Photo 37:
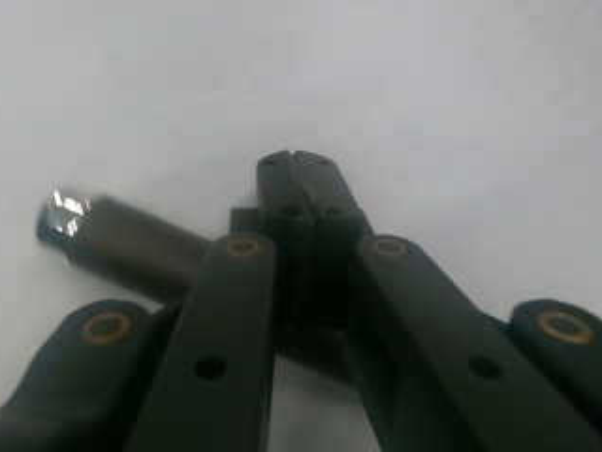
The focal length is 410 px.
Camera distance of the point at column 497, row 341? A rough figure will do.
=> 6 centimetres
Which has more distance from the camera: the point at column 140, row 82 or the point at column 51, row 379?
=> the point at column 140, row 82
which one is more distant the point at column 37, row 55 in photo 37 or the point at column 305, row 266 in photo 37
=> the point at column 37, row 55 in photo 37
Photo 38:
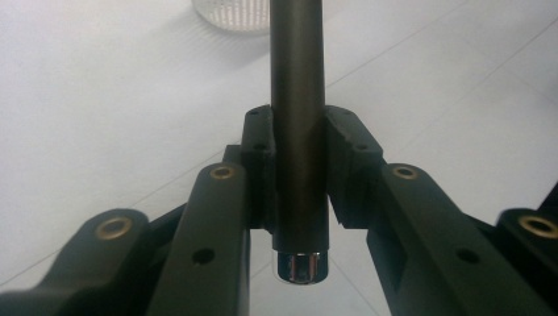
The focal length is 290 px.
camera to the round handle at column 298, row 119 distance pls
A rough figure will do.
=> 10 centimetres
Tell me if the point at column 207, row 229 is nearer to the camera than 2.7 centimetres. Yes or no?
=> no
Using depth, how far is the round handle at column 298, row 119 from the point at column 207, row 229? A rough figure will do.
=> 5 centimetres
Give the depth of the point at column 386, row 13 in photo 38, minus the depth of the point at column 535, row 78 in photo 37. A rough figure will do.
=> 23 centimetres
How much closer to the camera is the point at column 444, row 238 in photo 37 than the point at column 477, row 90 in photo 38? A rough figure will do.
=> 19 centimetres
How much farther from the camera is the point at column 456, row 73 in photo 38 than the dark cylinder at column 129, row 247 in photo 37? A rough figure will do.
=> 22 centimetres
